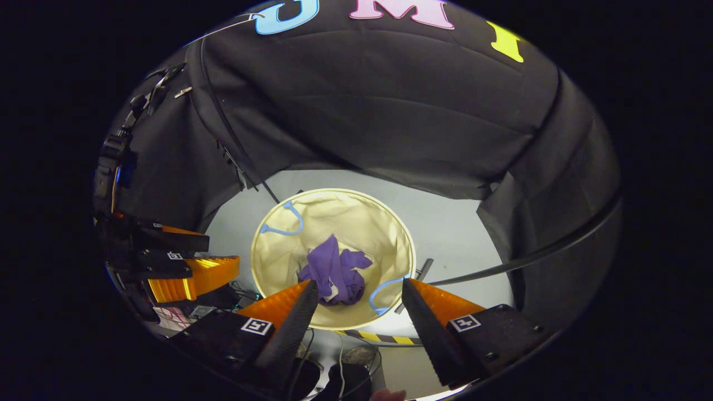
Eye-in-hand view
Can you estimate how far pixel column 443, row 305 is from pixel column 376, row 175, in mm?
The distance is about 1030 mm.
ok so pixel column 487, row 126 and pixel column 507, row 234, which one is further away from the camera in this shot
Pixel column 507, row 234 is further.
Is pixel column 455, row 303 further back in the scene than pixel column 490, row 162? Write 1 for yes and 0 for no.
0
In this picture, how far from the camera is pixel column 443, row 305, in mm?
93 mm or so.
